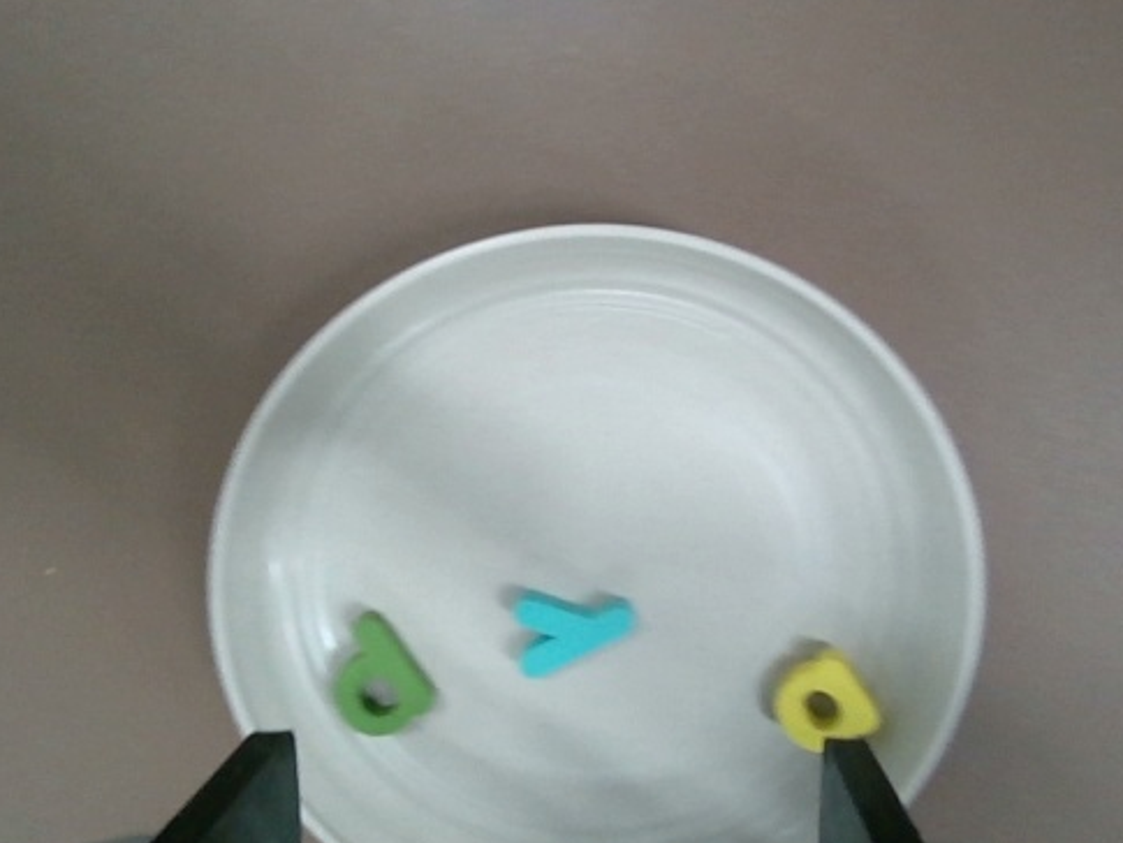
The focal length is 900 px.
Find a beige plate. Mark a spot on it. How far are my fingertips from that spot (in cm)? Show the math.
Where the fingertips would meet: at (567, 758), depth ~ 16.4 cm
Beige plate: at (577, 336), depth ~ 23.4 cm
Forward = object depth - fingertip depth = 23.4 - 16.4 = 7.0 cm
Right of the fingertips ~ -0.2 cm
Down from the fingertips ~ -8.4 cm
Distance = sqrt(forward**2 + right**2 + down**2) = sqrt(7.0**2 + (-0.2)**2 + (-8.4)**2) = 10.9 cm
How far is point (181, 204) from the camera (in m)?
0.24
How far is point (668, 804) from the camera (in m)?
0.26
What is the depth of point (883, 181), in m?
0.23
